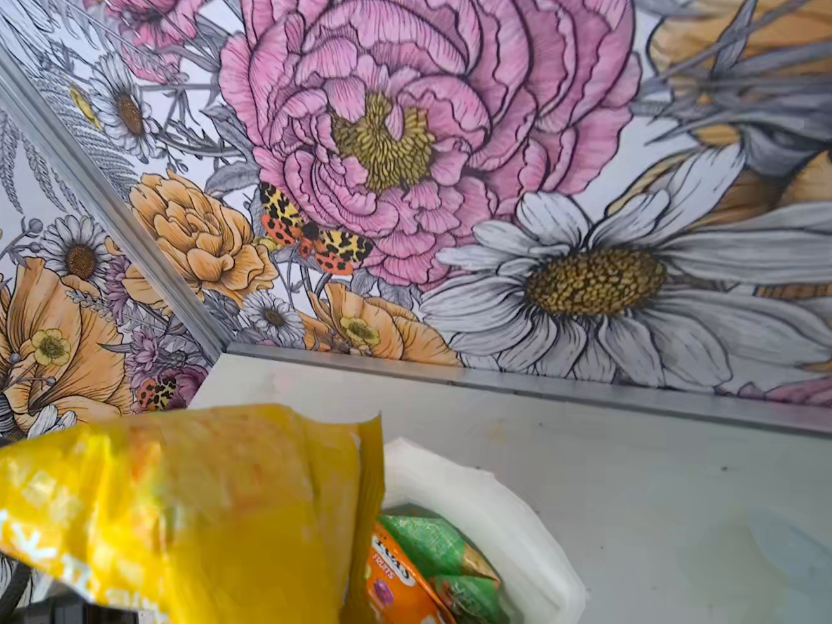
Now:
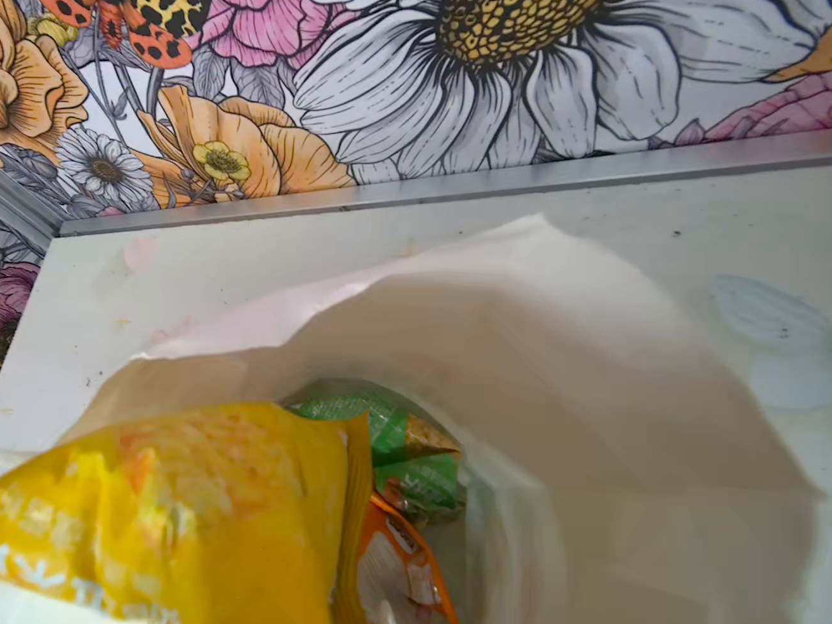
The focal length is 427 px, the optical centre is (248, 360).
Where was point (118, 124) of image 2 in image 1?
[292, 295]
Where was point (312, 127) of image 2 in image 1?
[431, 324]
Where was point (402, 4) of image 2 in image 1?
[500, 273]
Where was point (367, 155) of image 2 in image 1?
[473, 350]
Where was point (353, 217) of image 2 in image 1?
[457, 392]
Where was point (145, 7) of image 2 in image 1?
[329, 245]
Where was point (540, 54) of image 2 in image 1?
[605, 317]
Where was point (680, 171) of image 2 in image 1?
[740, 420]
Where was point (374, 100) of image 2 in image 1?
[479, 318]
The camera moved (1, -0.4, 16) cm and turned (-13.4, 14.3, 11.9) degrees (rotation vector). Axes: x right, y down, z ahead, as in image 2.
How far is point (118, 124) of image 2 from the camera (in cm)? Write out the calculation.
In image 1: (292, 295)
Lens distortion: small, but non-square pixels can throw off triangulation
Depth by eye: about 45.8 cm
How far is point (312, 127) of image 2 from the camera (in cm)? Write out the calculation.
In image 1: (431, 324)
Lens distortion: small, but non-square pixels can throw off triangulation
Depth by eye: about 39.7 cm
